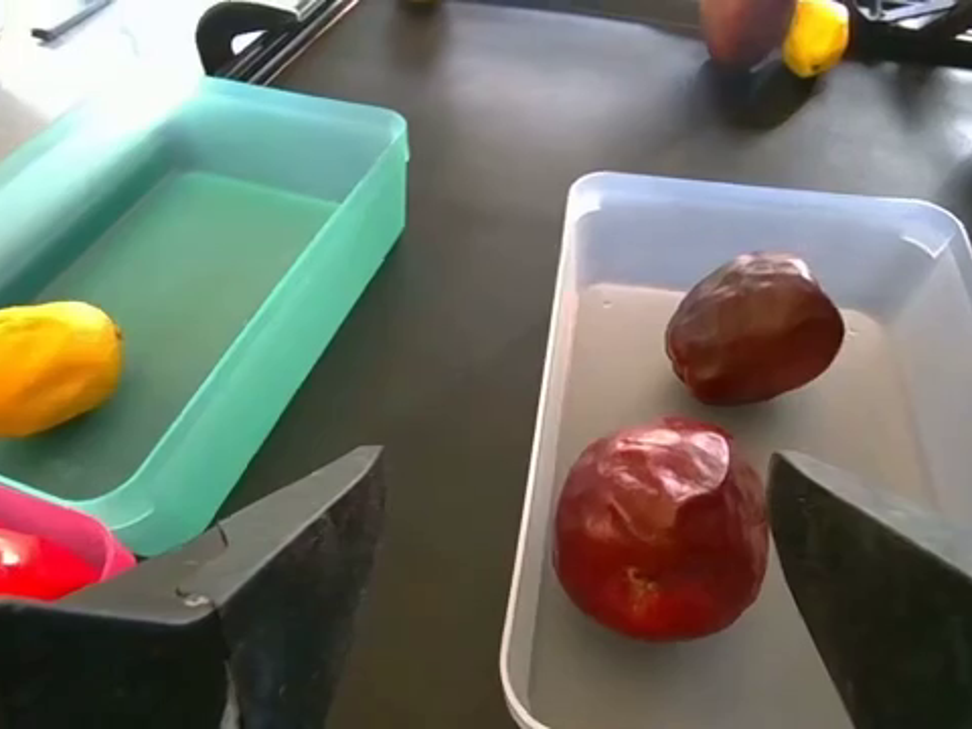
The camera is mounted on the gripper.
What depth would a depth sensor at the camera report for the dark red apple seen at column 661, row 509?
7.6 inches
What depth would a depth sensor at the camera report for the teal basket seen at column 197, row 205?
15.9 inches
What depth would a depth sensor at the camera report for the yellow lemon seen at column 23, row 373?
10.6 inches
do i go right to grab the dark red apple seen at column 661, row 509?
yes
In the camera on the hand, the teal basket is how much up or down from the gripper center line?
0.6 inches up
How far do I need to slide sideways to line up with the teal basket?
8.1 inches to the left
For the next grasp on the yellow lemon seen at column 23, row 373, shift left or shift right?
left
